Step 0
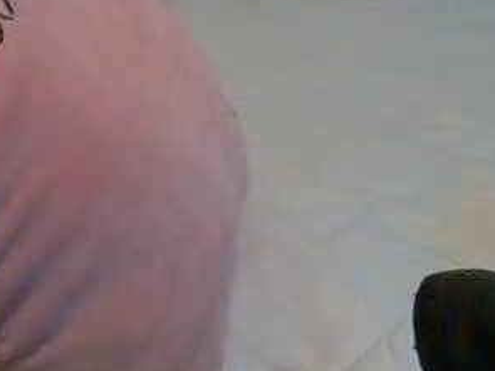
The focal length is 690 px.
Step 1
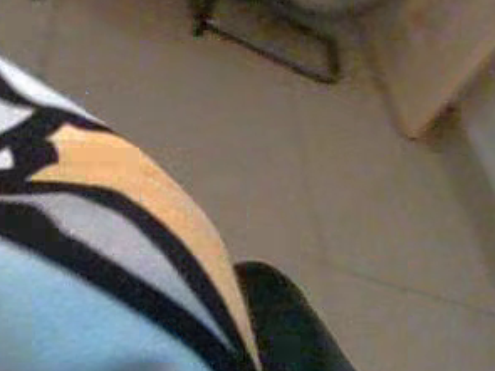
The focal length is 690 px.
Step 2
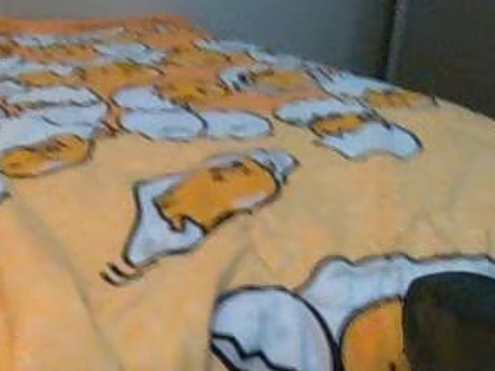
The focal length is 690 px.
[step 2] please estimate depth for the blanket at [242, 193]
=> 0.662 m
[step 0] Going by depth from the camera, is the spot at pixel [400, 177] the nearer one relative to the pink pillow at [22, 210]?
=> no
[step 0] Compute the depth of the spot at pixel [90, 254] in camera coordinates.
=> 0.254 m
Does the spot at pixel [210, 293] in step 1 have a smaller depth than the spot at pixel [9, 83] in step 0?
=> yes
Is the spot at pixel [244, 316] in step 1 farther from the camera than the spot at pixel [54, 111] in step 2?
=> no
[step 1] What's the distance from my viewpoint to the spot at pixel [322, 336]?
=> 0.074 m
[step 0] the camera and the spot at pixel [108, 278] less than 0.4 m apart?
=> yes
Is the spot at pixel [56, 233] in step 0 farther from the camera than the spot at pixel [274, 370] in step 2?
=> no
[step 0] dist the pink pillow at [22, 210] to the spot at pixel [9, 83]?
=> 0.048 m
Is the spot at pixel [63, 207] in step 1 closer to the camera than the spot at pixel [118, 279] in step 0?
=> yes
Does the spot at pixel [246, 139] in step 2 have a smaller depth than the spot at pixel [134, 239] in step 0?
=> no
